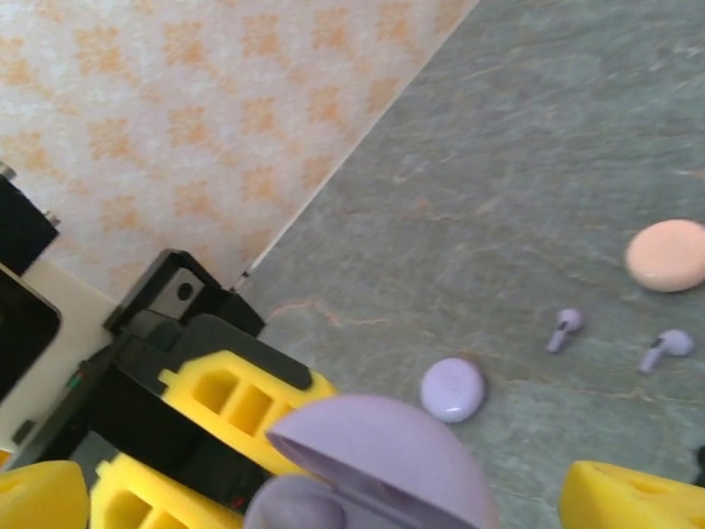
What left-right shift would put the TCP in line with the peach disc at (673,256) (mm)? 222 mm to the right.
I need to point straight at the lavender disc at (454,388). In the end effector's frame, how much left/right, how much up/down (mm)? 99 mm to the right, then 152 mm down.
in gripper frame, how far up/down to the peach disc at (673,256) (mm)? 41 mm down.
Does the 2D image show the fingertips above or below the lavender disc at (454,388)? Below.
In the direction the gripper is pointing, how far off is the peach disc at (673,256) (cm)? ~22 cm.
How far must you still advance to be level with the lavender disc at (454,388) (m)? ~0.24 m.
